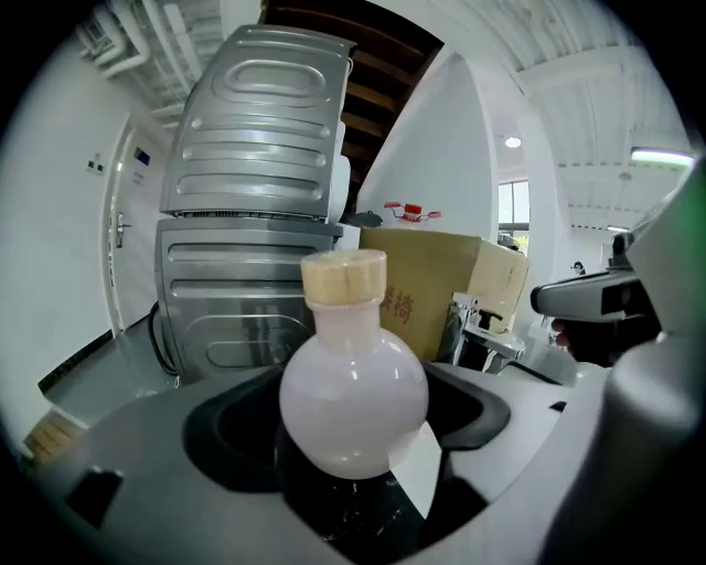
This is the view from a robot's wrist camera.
What is the range offset of the surface at [348, 202] behind the bottle @ [354, 398] in m?
2.066 m
What's the depth to the surface at [418, 157] in m?
1.104 m
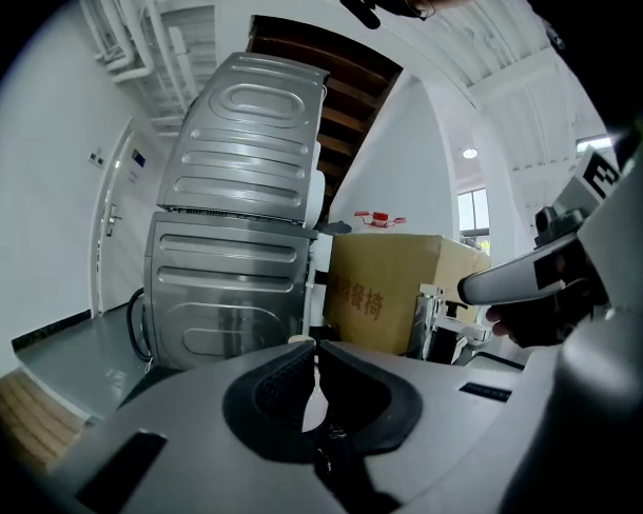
What's the depth to the washing machine @ [241, 201] in m?
0.422 m
